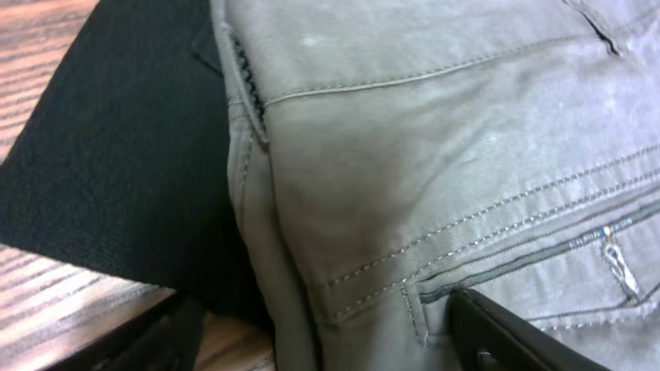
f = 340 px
* **the dark cloth located at (116,206) horizontal offset from tool tip:** 61 millimetres to the left
* **gripper approach offset of the dark cloth located at (116,206):** 13 millimetres
* **wrist frame vert delta from the gripper axis to the dark cloth located at (116,206):** 25 millimetres up
